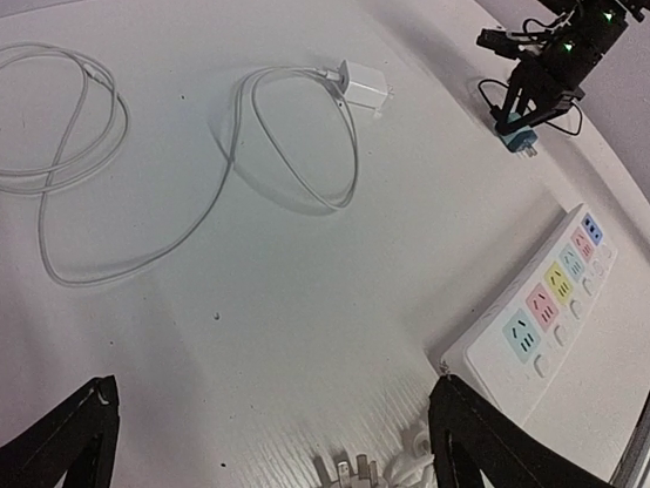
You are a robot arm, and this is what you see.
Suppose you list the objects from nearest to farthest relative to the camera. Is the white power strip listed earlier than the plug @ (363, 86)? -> yes
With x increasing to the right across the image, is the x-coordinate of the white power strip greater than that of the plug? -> yes
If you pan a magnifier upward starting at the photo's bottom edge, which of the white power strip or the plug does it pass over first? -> the white power strip
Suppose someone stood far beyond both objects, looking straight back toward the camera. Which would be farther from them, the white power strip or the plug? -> the white power strip
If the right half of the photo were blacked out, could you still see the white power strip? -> no
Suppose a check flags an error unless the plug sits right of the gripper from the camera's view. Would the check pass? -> yes
